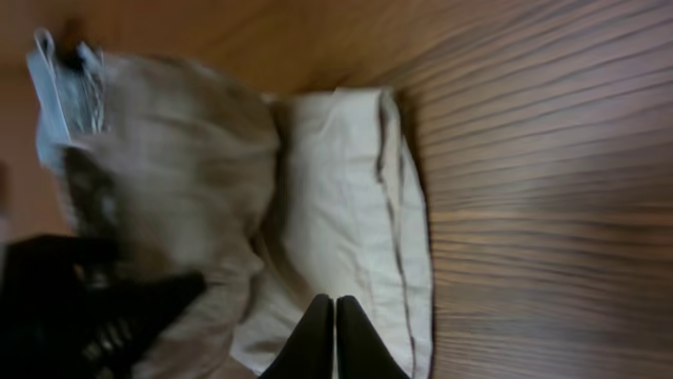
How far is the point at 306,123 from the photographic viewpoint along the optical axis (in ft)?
0.98

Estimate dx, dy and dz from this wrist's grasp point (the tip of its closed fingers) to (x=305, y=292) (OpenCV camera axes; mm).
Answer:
(-25, 60, 216)

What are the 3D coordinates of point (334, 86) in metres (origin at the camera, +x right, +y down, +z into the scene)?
(0.001, -0.087, 0.293)

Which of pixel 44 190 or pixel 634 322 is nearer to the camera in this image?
pixel 634 322

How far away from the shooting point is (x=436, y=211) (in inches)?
9.88

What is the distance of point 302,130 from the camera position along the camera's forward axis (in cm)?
30.3

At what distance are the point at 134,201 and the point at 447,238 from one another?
0.21 metres

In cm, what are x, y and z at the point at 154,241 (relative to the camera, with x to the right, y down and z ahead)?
(-11.5, 3.4, 21.8)

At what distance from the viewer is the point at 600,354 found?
0.20 m

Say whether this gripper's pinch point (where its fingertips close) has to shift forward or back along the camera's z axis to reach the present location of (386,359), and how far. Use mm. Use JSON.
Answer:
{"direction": "back", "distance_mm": 36}

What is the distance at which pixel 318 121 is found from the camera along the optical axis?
29.3 cm

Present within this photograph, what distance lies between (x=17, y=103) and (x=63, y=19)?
0.34 meters

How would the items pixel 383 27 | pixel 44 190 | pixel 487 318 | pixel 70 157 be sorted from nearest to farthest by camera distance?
pixel 70 157
pixel 487 318
pixel 383 27
pixel 44 190

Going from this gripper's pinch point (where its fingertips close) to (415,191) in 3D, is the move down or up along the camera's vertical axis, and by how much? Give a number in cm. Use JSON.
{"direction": "up", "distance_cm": 3.3}

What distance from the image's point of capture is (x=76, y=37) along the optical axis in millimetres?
637

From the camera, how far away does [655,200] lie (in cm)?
17.8

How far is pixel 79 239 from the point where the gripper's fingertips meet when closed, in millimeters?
171

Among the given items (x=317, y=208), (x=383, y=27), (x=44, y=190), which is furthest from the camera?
(x=44, y=190)

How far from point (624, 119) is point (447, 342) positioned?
185mm

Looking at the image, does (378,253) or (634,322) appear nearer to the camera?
(634,322)

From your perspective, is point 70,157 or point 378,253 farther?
point 378,253

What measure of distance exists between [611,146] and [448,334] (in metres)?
0.16

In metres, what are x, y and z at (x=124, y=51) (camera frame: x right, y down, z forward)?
(-0.323, -0.212, 0.524)

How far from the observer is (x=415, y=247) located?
26.0 centimetres

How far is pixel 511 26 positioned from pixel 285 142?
0.641 ft

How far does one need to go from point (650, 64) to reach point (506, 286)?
0.15 m

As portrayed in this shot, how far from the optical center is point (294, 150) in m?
0.31
